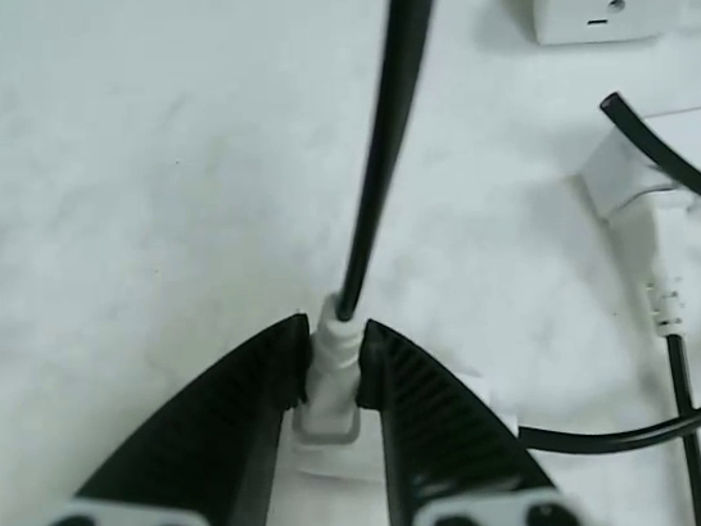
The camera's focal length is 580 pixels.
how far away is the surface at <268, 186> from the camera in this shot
21.2cm.
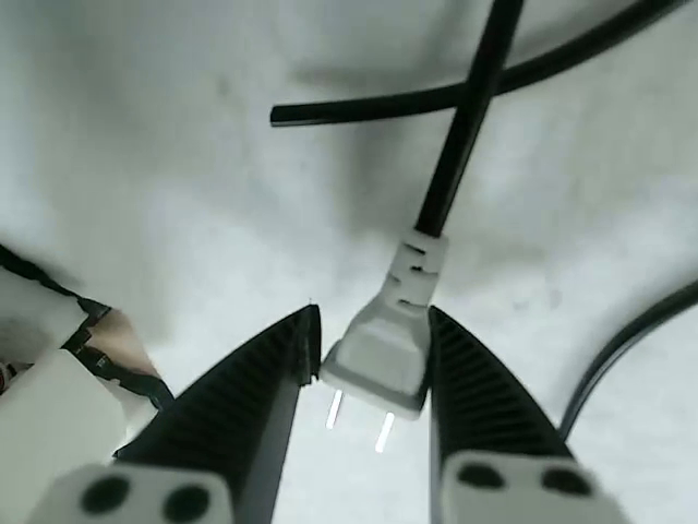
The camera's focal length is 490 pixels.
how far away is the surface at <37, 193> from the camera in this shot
15.7cm.
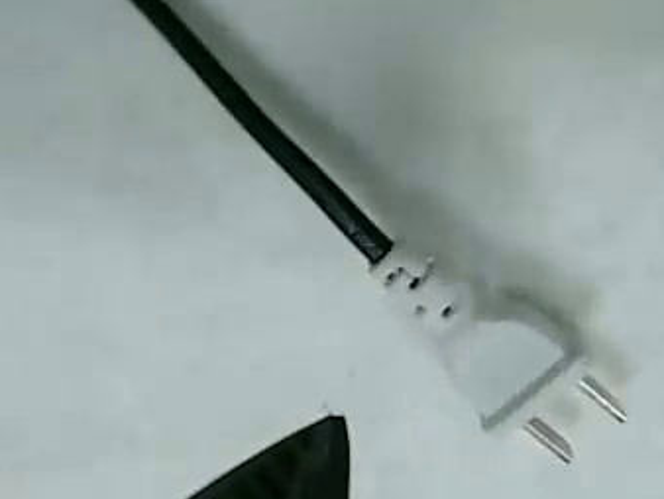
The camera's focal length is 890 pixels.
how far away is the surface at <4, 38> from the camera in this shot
14.5cm.
